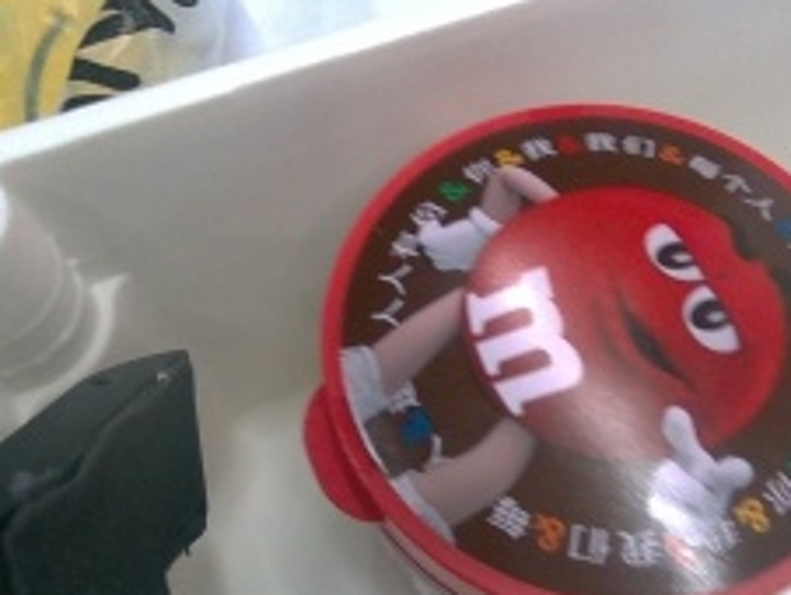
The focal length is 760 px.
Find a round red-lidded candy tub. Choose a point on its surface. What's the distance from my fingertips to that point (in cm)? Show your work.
Where the fingertips would meet: at (538, 383), depth ≈ 11.2 cm
Round red-lidded candy tub: at (600, 421), depth ≈ 7.8 cm
Ahead = object depth - fingertip depth = 7.8 - 11.2 = -3.4 cm
Right of the fingertips ≈ 0.4 cm
Down from the fingertips ≈ 0.2 cm
Straight-line distance = √(ahead² + right² + down²) = √((-3.4)² + 0.4² + 0.2²) = 3.4 cm
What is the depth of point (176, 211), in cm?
10.1
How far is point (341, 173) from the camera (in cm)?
11.0
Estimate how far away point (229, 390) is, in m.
0.142
